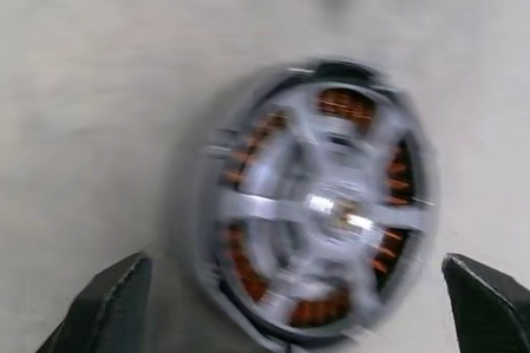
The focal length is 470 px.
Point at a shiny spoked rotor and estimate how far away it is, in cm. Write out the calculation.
Position in the image: (314, 208)
Edge pixels: (309, 341), (315, 63)
Apparent size = sqrt((315 - 309)^2 + (341 - 63)^2) = 278 px
True size ≈ 9.2 cm
Distance from the camera = focal length * true size / apparent size = 470 * 9.2 / 278 = 15.6 cm
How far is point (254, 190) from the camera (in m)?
0.140
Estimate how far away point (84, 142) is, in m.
0.126
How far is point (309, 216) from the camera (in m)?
0.151
